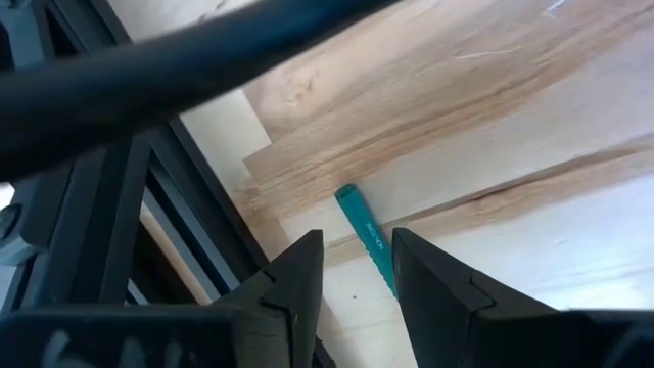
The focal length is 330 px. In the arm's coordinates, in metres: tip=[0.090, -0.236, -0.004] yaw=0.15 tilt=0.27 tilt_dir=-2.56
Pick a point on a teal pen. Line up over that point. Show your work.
Teal pen: at (360, 225)
Going straight down, the gripper lands at: (363, 234)
Error right in the picture ≈ -0.002 m
Error up in the picture ≈ 0.003 m
Picture right, in the arm's axes = (cos(yaw), sin(yaw)) = (cos(0.15), sin(0.15)) = (0.989, 0.149)
Picture up, in the arm's axes = (-sin(yaw), cos(yaw)) = (-0.149, 0.989)
Move = error right · picture right + error up · picture up = -0.002 · (0.989, 0.149) + 0.003 · (-0.149, 0.989) = (-0.002, 0.003) m
Goal = tip + move = (0.090, -0.236) + (-0.002, 0.003) = (0.088, -0.233) m
Distance to move = √((-0.002)² + 0.003²) = 0.004 m
Lined up before the move (within 0.02 m)? 0.004 < 0.02, so yes
